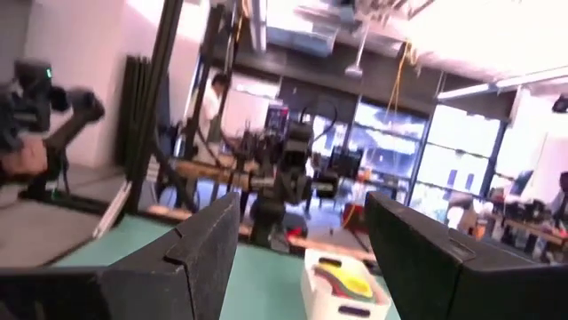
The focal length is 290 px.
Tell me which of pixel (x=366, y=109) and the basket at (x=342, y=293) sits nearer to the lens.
I'd say the basket at (x=342, y=293).
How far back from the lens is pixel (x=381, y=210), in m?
Roughly 0.094 m.
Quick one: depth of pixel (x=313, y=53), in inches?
Roughly 183.1 in.
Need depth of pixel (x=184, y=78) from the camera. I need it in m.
That's 3.350 m.
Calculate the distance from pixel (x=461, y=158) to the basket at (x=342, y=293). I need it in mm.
They're about 5128 mm apart.
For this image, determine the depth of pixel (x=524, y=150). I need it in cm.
Pixel (x=524, y=150) sits about 433.8 cm away.
